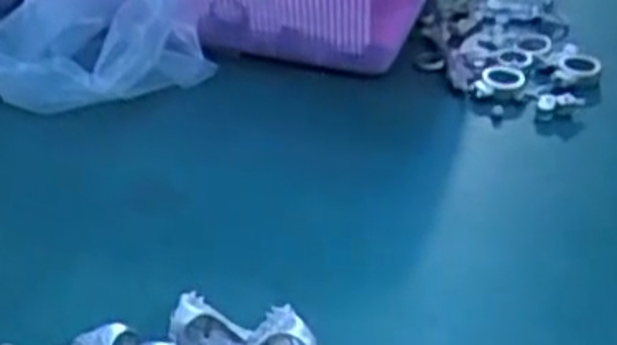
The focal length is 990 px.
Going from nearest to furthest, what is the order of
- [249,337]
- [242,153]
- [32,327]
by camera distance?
[249,337], [32,327], [242,153]

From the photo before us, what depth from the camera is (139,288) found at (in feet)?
1.535

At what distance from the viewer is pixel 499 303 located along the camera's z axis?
45.0cm

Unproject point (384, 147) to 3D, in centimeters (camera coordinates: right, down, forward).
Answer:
(4.1, -1.4, 54.8)

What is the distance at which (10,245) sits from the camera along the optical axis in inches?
19.17

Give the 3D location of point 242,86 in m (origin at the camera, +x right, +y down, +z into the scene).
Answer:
(-0.040, -0.053, 0.604)

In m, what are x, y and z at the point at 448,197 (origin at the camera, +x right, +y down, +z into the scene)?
(0.071, 0.013, 0.512)

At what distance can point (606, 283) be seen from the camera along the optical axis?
0.456m

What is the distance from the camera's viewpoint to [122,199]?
1.709 ft

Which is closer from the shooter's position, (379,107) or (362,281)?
(362,281)

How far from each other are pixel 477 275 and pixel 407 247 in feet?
0.123

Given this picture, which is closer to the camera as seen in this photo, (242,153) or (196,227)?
(196,227)

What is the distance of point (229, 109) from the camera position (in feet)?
1.915

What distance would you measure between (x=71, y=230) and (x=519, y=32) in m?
0.307

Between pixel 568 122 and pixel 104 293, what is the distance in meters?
0.273

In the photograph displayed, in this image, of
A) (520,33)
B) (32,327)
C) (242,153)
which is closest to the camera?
(32,327)

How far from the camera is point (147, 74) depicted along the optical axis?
571 mm

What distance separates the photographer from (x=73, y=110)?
1.840ft

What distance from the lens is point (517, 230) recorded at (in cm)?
49.0

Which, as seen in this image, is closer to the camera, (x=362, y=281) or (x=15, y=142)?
(x=362, y=281)

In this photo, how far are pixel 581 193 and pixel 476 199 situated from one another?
0.171 ft

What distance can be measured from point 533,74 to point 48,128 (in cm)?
28.4

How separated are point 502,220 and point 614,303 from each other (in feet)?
0.232
